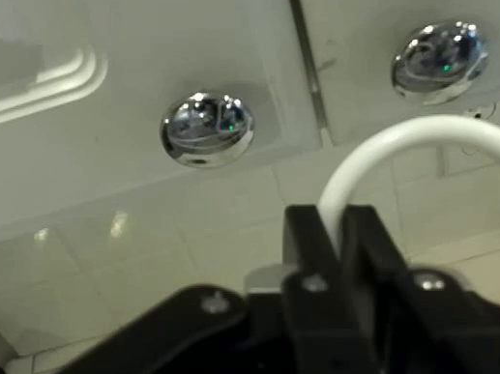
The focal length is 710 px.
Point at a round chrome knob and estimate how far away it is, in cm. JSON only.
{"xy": [206, 124], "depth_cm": 23.1}
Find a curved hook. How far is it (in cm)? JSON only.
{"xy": [429, 129], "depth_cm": 17.0}
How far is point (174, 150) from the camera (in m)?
0.233
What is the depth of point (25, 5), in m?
0.212
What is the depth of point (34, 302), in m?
0.782
